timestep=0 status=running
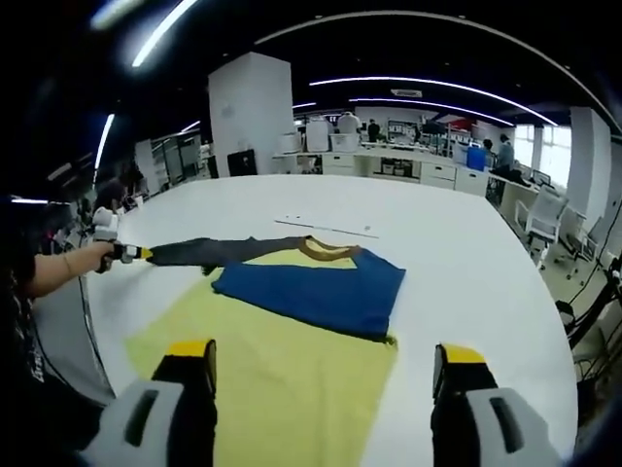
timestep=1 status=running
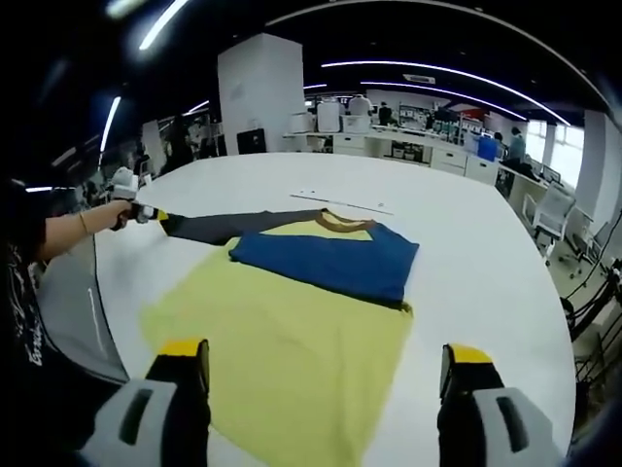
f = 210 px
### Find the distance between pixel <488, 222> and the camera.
Relative to the camera, pixel <488, 222> sits at a depth of 0.431 m.

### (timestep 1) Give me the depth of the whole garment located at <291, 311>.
The whole garment located at <291, 311> appears at a camera distance of 0.254 m.

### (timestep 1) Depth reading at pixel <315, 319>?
Along the camera's viewing axis, pixel <315, 319> is 0.244 m out.

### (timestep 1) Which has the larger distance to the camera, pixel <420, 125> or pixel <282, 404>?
Of pixel <420, 125> and pixel <282, 404>, the more distant from the viewpoint is pixel <420, 125>.

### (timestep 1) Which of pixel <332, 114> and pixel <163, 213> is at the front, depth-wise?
Comparing pixel <332, 114> and pixel <163, 213>, the smaller distance from the camera belongs to pixel <163, 213>.

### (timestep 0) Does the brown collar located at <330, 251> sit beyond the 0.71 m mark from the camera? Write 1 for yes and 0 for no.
0

